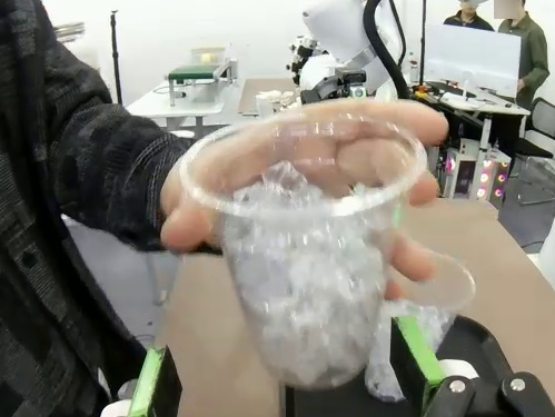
Tell me whether the spot at pixel column 220, row 386 is closer to the camera than the spot at pixel column 148, row 66. Return a boolean.
Answer:
true
Which object has the greater depth, the spot at pixel column 494, row 369 or the spot at pixel column 498, row 75?
Answer:
the spot at pixel column 498, row 75
Would you say the spot at pixel column 42, row 299 or the spot at pixel column 209, row 373 is farther from the camera?
Answer:
the spot at pixel column 209, row 373
What's the camera depth reading for the spot at pixel column 247, row 86?
Answer:
242.6 cm
